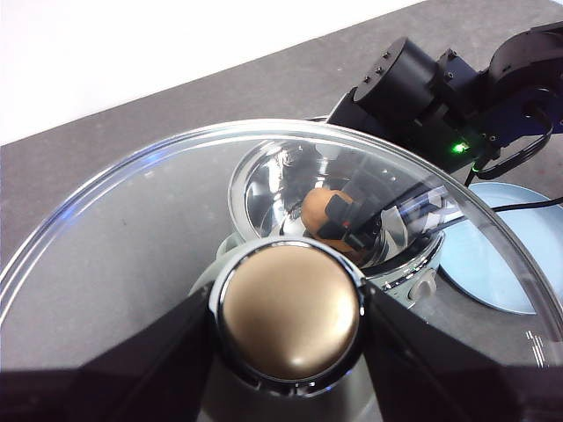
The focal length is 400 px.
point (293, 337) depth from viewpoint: 10.1cm
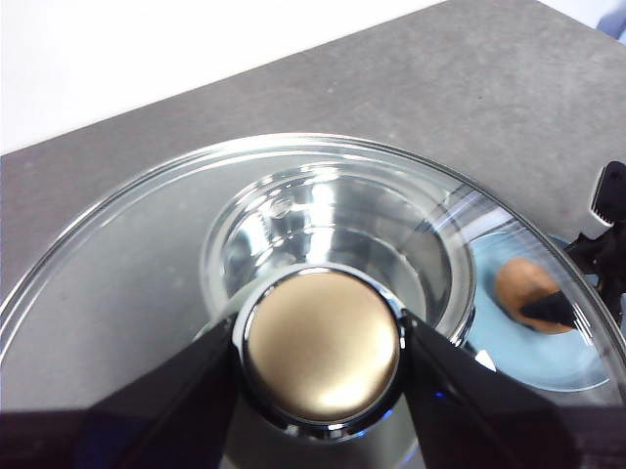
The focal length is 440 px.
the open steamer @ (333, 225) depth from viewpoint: 19.0cm
